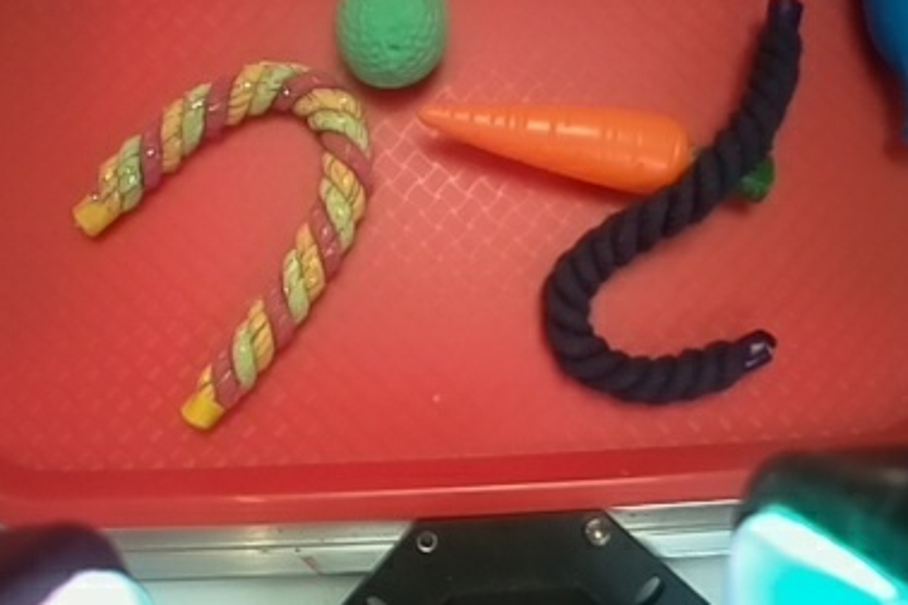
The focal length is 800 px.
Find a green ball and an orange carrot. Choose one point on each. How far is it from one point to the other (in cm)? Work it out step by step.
Green ball: at (390, 30), depth ≈ 26.8 cm
Orange carrot: at (568, 138), depth ≈ 26.9 cm
Offset in the image plane ≈ 7.1 cm
Depth offset = 26.9 − 26.8 = 0.1 cm
Distance = √(offset in the image plane² + depth offset²) = √(7.1² + 0.1²) = 7.1 cm
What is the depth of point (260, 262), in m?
0.28
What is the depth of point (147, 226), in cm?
28.3
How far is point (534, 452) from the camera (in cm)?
27.9
